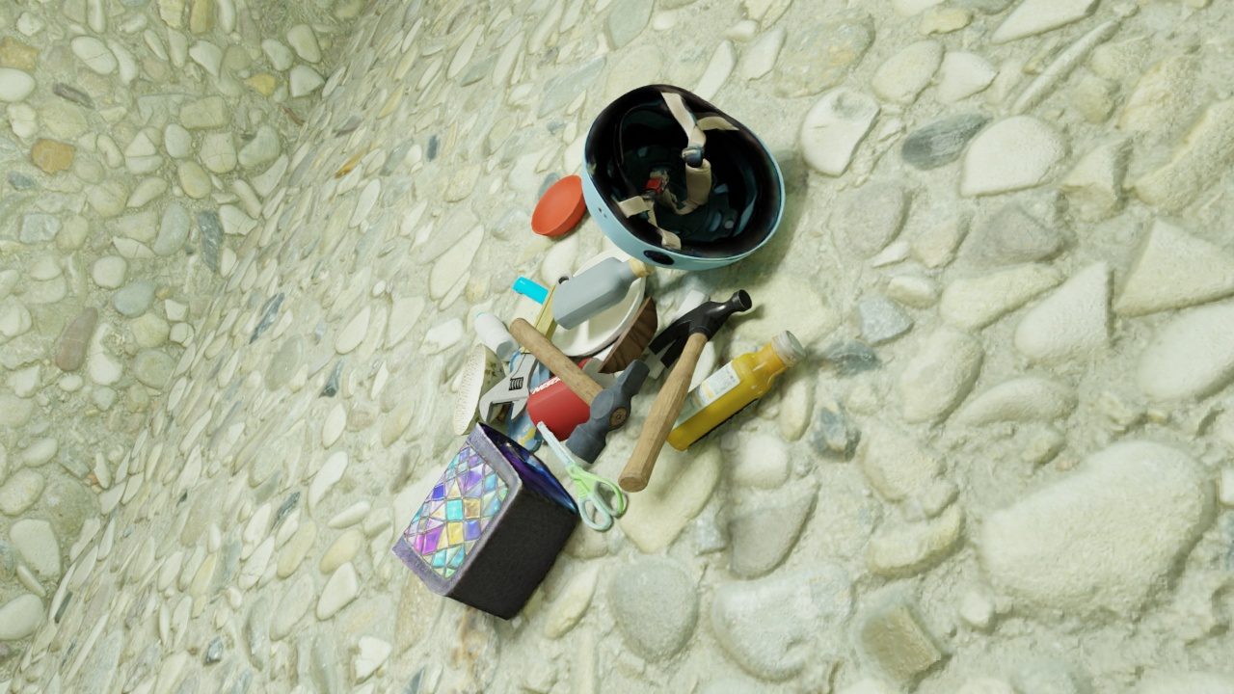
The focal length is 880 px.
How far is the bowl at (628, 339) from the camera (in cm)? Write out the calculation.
Opposite edges: (653, 299), (600, 373)
True size parallel to the image plane ≈ 11.7 cm
Size in the image = √((653 − 600)² + (373 − 299)²) = 91 px
Depth = focal length × true size / size in the image = 880 × 11.7 / 91 = 113.1 cm
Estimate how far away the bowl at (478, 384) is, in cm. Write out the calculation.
Opposite edges: (501, 358), (453, 432)
True size parallel to the image plane ≈ 13.3 cm
Size in the image = √((501 − 453)² + (432 − 358)²) = 88 px
Depth = focal length × true size / size in the image = 880 × 13.3 / 88 = 133.0 cm
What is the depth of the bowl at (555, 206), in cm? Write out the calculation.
Opposite edges: (581, 180), (533, 232)
True size parallel to the image plane ≈ 12.1 cm
Size in the image = √((581 − 533)² + (232 − 180)²) = 71 px
Depth = focal length × true size / size in the image = 880 × 12.1 / 71 = 150.0 cm
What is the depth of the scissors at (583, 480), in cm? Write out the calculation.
Opposite edges: (536, 427), (627, 504)
True size parallel to the image plane ≈ 15.1 cm
Size in the image = √((627 − 536)² + (504 − 427)²) = 119 px
Depth = focal length × true size / size in the image = 880 × 15.1 / 119 = 111.7 cm
